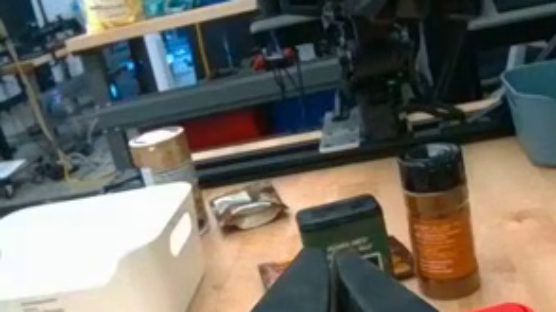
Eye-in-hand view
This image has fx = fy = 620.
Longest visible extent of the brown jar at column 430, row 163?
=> 11.1 centimetres
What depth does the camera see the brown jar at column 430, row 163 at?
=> 40.9 centimetres
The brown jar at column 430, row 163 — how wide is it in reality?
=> 4.2 centimetres
